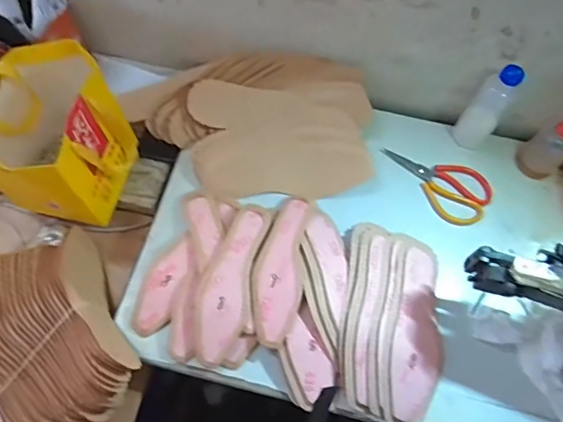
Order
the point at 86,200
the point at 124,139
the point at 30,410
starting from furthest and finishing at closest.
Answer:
1. the point at 124,139
2. the point at 86,200
3. the point at 30,410

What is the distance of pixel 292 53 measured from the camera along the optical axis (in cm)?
77.3

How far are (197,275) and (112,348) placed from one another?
0.15 meters

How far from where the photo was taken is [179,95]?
0.78 meters

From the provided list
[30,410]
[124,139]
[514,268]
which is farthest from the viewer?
[124,139]

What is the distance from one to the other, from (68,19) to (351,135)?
21.25 inches

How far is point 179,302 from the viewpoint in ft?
2.21

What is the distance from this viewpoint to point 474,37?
69.8 centimetres

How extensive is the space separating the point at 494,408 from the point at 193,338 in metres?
0.43

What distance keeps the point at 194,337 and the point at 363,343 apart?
0.24 meters

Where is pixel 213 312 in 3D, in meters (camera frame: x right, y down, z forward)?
(-0.097, 0.145, 0.662)

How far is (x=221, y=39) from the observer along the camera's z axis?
2.631ft

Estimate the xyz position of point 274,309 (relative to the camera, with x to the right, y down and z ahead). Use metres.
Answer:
(-0.009, 0.140, 0.657)

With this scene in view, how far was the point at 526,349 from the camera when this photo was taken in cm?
66.4

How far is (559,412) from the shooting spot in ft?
2.11

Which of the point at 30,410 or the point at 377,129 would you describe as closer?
the point at 30,410

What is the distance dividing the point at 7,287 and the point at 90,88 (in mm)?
305

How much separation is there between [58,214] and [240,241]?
0.32 meters

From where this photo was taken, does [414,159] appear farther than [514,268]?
Yes

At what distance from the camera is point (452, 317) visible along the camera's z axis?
2.286 ft

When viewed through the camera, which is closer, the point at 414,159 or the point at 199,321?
the point at 199,321

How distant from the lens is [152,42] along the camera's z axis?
0.84 m

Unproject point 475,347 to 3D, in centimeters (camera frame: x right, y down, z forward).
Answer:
(28.5, 20.1, 68.4)
